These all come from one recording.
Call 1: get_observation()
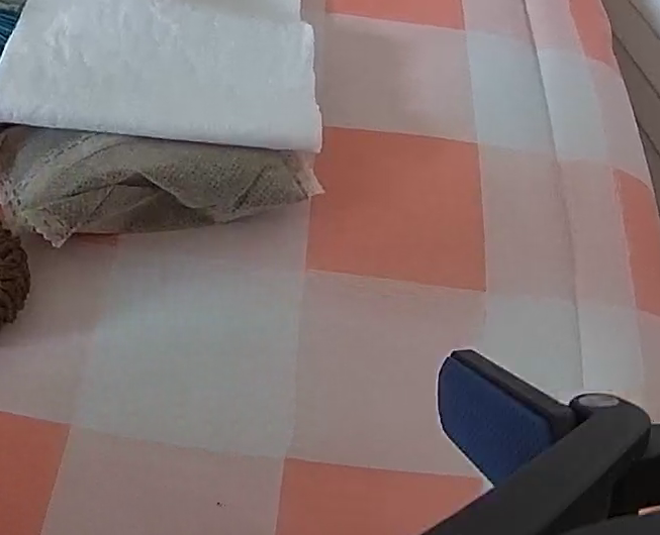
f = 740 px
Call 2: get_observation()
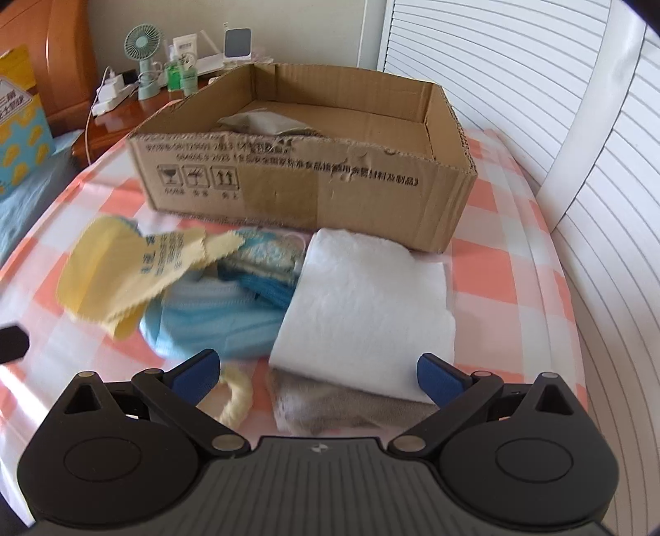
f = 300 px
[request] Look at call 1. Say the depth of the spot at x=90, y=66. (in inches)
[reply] 8.3 inches
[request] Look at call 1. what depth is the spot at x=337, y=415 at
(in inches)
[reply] 7.9 inches
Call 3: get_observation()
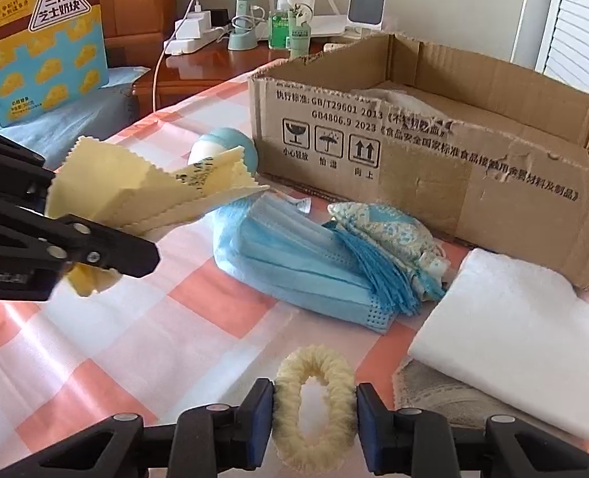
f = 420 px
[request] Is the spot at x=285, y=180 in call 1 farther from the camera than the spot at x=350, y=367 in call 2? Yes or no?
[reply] yes
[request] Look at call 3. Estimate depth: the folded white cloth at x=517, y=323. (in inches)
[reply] 6.9 inches
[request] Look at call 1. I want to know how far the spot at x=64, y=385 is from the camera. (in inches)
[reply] 7.5 inches
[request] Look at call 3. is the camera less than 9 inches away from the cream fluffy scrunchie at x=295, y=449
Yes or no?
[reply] yes
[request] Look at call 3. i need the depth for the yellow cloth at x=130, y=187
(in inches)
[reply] 6.6 inches
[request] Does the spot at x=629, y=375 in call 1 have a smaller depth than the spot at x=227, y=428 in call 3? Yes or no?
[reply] no
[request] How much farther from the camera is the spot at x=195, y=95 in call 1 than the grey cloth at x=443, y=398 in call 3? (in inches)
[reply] 2.4 inches
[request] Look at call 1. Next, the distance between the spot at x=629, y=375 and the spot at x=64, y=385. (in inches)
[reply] 6.5 inches
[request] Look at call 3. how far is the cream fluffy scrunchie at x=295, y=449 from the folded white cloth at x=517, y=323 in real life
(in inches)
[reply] 4.8 inches
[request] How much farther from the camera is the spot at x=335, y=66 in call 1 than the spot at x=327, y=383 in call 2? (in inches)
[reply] 4.7 inches
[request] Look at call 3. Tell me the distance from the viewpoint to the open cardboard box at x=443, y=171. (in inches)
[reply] 9.1 inches
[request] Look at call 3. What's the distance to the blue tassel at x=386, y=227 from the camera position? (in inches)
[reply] 8.9 inches
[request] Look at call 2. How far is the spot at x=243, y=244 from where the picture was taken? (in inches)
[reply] 7.2 inches
